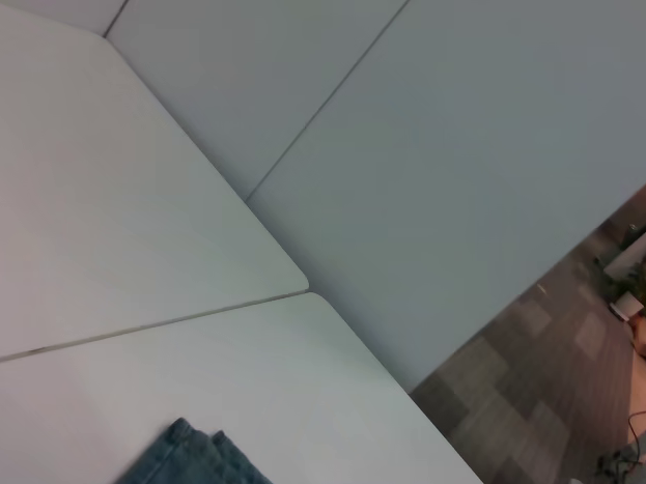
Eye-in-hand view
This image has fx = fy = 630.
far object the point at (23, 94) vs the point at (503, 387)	point at (503, 387)
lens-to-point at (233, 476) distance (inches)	20.8
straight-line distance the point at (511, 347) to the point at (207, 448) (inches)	115.7
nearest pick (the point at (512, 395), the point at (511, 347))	point at (512, 395)
